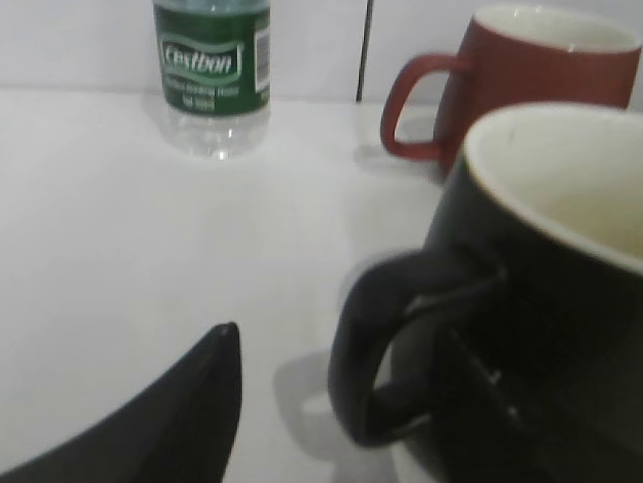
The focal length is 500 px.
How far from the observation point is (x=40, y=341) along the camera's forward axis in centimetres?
17.3

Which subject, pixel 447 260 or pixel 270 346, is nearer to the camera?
pixel 447 260

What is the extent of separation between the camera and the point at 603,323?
98 mm

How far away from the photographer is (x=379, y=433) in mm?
127

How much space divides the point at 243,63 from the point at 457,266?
0.18 metres

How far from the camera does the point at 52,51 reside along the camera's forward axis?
0.33m

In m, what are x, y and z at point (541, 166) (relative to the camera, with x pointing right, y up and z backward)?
(0.070, 0.024, -0.160)

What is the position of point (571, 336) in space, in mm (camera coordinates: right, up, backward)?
(50, -19, -102)

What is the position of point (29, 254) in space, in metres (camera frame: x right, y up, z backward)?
(-0.119, -0.005, -0.208)

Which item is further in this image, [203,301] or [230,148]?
[230,148]

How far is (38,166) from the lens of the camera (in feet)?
0.86

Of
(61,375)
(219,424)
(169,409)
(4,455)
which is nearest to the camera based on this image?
(169,409)

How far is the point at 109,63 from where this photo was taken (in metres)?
0.34

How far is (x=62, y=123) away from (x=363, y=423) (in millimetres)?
270

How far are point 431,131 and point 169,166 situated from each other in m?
0.17

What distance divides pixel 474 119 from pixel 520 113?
9.7 cm

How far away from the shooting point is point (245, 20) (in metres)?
0.24

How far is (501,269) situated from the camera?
0.11m

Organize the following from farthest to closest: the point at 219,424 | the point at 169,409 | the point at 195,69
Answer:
the point at 195,69 > the point at 219,424 > the point at 169,409

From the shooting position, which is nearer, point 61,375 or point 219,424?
point 219,424

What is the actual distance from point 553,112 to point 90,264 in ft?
0.59

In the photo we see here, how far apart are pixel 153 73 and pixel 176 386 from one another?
0.994 feet

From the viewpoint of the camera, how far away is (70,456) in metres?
0.07
